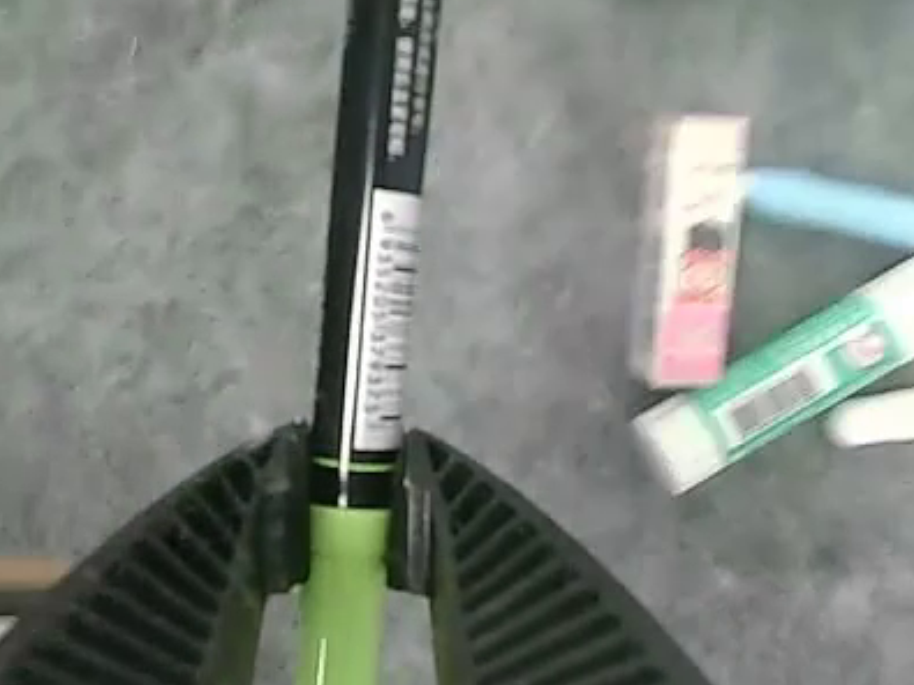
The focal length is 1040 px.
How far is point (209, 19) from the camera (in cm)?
21.4
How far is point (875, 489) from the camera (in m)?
0.26
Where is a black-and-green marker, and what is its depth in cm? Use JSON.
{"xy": [385, 204], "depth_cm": 12.3}
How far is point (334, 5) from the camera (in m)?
0.22
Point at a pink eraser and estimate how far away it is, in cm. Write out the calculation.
Position in the image: (693, 253)
Endpoints: (673, 388), (702, 114)
Span in pixels = √((702 − 673)² + (388 − 114)²) = 276 px
Actual span ≈ 6.0 cm
Depth = focal length × actual span / span in pixels = 1040 × 6.0 / 276 = 22.6 cm
